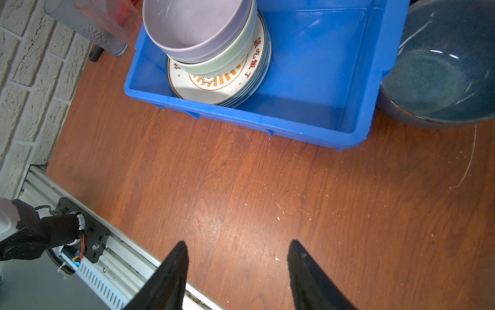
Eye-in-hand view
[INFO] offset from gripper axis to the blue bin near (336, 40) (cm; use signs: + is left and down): -17, -11
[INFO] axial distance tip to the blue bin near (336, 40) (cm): 27
